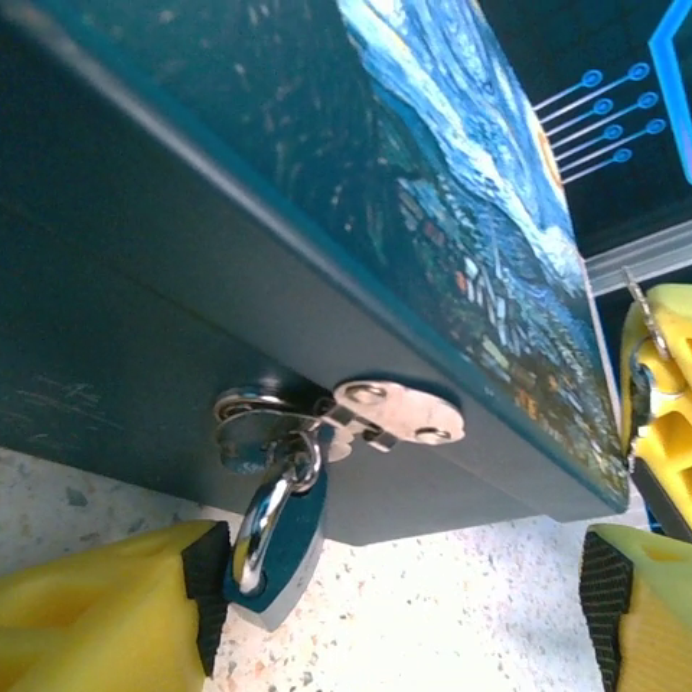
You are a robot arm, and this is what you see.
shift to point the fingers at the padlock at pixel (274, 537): Left 20 mm; up 5 mm.
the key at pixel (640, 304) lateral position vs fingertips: Right 55 mm.
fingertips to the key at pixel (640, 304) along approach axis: 54 mm.
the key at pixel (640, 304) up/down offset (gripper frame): Up 22 mm.
